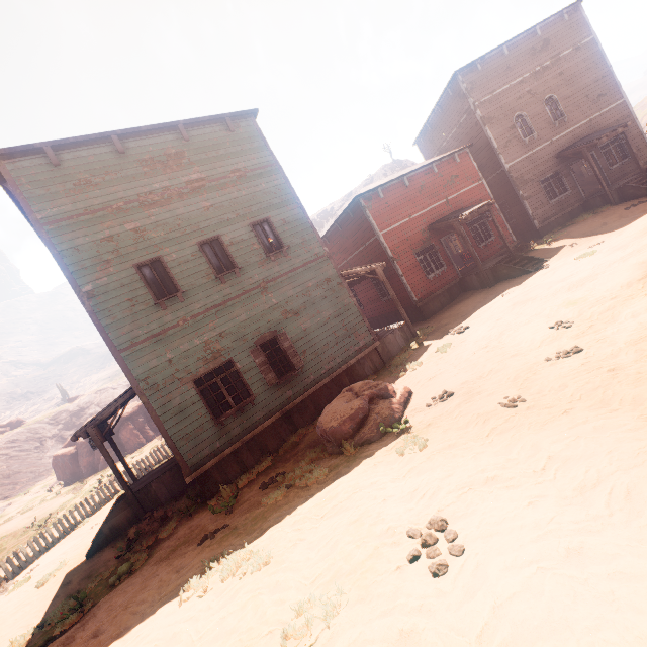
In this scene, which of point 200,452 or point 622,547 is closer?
point 622,547

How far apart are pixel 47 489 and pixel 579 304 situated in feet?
162

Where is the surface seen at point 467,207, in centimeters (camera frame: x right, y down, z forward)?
(749, -602, 1681)

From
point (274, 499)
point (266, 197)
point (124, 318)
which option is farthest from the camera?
point (266, 197)

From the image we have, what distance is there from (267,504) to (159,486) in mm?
6817

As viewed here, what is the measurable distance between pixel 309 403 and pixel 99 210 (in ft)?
29.0

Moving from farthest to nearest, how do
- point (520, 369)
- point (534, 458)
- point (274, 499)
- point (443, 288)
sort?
point (443, 288)
point (520, 369)
point (274, 499)
point (534, 458)

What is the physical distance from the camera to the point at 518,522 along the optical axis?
296 centimetres

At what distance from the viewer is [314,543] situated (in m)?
4.38

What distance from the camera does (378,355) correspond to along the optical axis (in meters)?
13.1

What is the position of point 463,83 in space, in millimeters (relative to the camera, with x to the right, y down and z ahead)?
(8115, -13916, 18750)

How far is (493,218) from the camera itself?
52.9ft

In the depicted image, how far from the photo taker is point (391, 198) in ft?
54.5

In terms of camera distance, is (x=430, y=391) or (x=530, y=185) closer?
(x=430, y=391)

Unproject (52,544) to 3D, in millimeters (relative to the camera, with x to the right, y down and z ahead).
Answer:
(-11957, 9730, 14250)

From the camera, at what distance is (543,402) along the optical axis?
5.12 meters

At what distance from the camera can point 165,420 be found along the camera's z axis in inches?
362

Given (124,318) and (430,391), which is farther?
(124,318)

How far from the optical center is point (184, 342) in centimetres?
982

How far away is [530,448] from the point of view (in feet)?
13.4

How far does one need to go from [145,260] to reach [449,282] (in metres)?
14.1

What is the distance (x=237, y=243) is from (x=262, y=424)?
20.2ft

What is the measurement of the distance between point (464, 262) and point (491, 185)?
5311 millimetres
